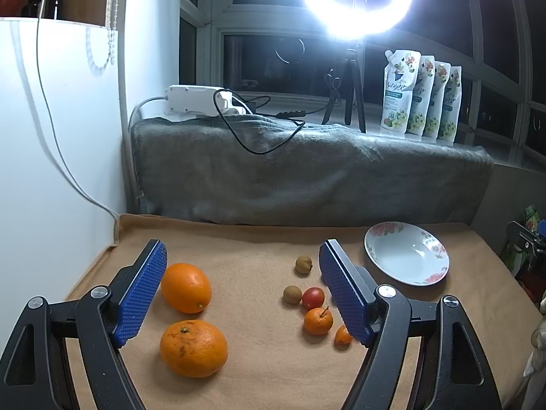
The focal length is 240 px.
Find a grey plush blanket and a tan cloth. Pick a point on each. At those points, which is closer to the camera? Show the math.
Grey plush blanket: pixel (334, 174), depth ~ 39.8 cm
Tan cloth: pixel (282, 376), depth ~ 20.2 cm
Comparison: 20.2 < 39.8
Closer: tan cloth
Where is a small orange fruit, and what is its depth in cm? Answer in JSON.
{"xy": [319, 321], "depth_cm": 24.8}
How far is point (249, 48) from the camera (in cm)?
104.9
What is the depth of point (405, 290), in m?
0.297
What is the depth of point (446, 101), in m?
0.490
